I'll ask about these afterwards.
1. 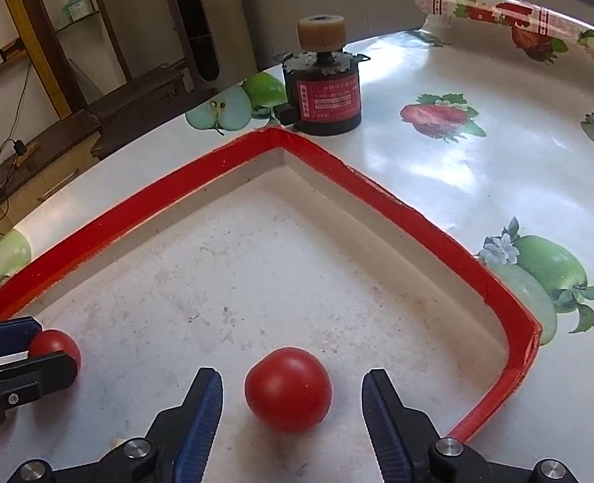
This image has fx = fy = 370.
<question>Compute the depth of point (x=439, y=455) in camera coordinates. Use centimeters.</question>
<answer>Around 6.9 cm.</answer>
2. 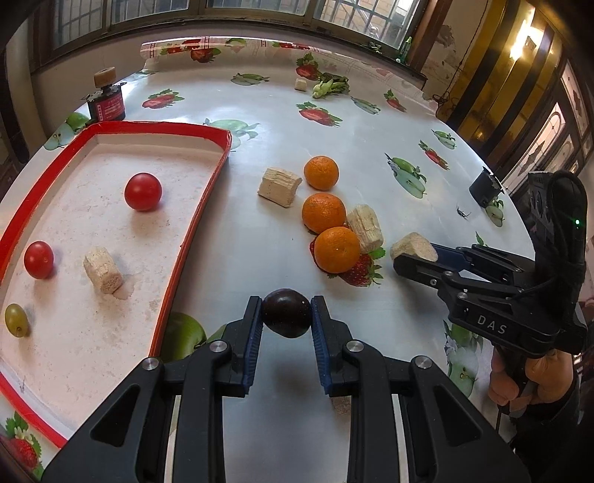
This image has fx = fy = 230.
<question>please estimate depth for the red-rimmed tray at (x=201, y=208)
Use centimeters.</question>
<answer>Around 15.5 cm.</answer>
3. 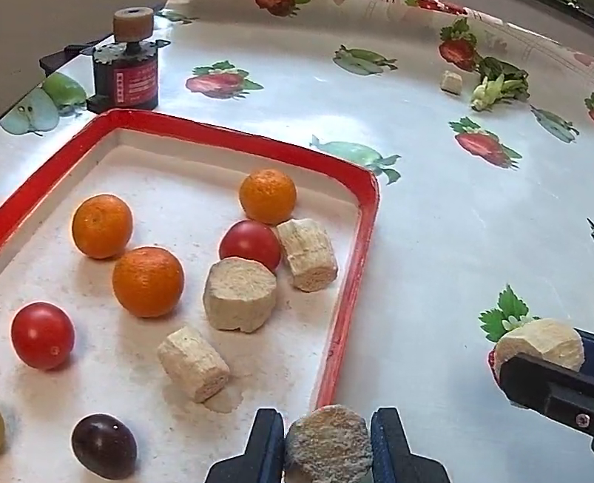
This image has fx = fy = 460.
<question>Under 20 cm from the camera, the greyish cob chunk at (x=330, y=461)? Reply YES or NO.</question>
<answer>YES.</answer>
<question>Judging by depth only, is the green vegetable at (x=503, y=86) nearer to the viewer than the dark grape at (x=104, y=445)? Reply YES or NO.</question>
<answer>NO.</answer>
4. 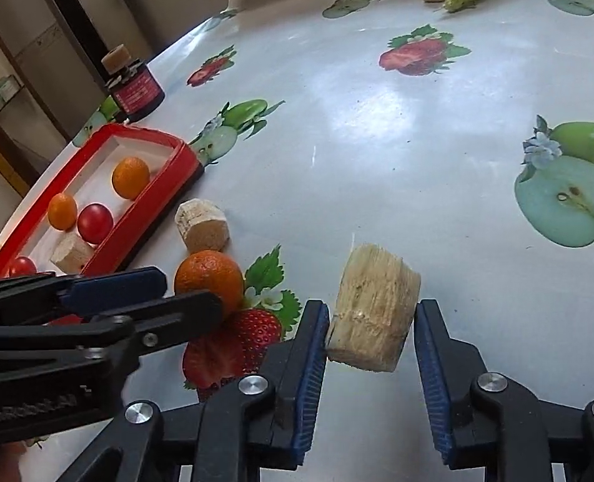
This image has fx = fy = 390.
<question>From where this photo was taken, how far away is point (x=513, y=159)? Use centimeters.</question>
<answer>Around 17.7 cm.</answer>
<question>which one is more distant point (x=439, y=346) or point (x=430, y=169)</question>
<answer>Point (x=430, y=169).</answer>
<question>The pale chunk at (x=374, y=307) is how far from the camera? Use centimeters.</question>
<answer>Around 10.7 cm.</answer>
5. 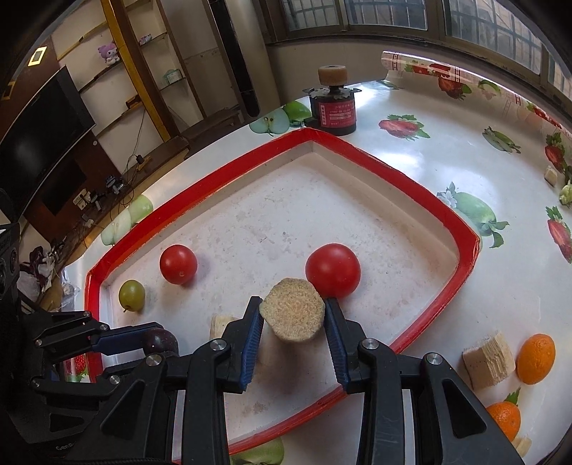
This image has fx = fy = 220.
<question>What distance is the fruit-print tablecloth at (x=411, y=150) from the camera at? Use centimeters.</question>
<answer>Around 21.2 cm.</answer>
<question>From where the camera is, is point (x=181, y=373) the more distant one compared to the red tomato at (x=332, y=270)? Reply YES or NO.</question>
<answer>NO.</answer>
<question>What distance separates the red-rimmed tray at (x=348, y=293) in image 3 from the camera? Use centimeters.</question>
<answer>Around 23.3 cm.</answer>
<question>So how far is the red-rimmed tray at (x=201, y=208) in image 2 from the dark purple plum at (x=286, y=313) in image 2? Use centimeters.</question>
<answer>Around 9.8 cm.</answer>
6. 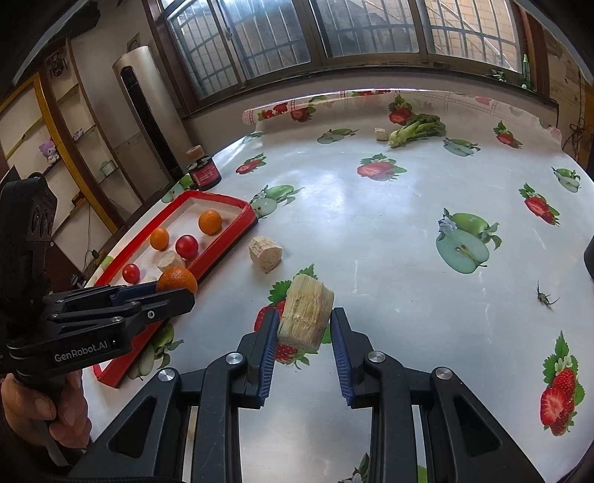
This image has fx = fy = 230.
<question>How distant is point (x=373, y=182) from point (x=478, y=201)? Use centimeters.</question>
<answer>Around 14.9 cm.</answer>
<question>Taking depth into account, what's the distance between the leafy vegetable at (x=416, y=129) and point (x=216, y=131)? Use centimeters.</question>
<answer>Around 183.4 cm.</answer>
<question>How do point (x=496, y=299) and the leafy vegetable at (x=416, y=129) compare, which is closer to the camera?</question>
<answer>Point (x=496, y=299).</answer>
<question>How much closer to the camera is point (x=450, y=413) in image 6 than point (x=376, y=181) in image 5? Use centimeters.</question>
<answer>13.2 cm.</answer>
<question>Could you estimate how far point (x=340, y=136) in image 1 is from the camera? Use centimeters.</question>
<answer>Around 28.0 cm.</answer>
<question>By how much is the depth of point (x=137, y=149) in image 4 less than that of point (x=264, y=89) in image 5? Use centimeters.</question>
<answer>112.1 cm.</answer>
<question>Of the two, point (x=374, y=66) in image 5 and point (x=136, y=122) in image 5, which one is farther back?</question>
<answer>Point (x=136, y=122) in image 5.</answer>
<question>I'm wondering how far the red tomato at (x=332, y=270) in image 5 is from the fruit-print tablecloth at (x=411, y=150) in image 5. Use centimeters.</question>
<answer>Around 19.5 cm.</answer>
